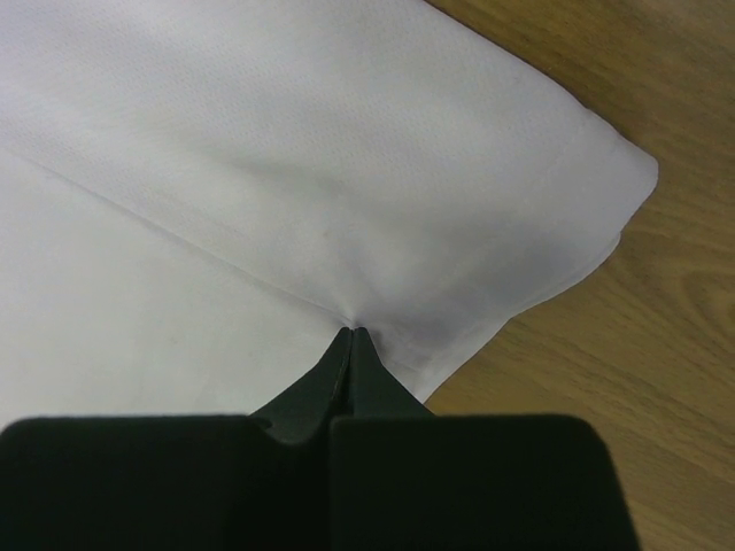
(1) Give the depth of the surface at column 411, row 412 relative to the camera. Reply in plain English.
Solution: I'd say 8.1 cm.
(2) The surface at column 82, row 421 nearer to the lens than the surface at column 701, row 511? Yes or no?
Solution: Yes.
(3) Relative to the camera, is the surface at column 35, row 266 nearer than the surface at column 283, row 86? Yes or no?
Solution: No.
(4) Between the surface at column 32, row 333 and the surface at column 415, row 69, which is further from where the shot was taken? Reply in plain English.
Solution: The surface at column 32, row 333 is the farther one.
(5) Give the 3D distance separating the surface at column 32, row 333 and the surface at column 701, row 511. Reply in plain English.
Solution: It comes to 29.4 cm.
(6) How far off is the surface at column 35, row 266 from the surface at column 415, row 69? Reply in plain English.
Solution: My estimate is 16.7 cm.
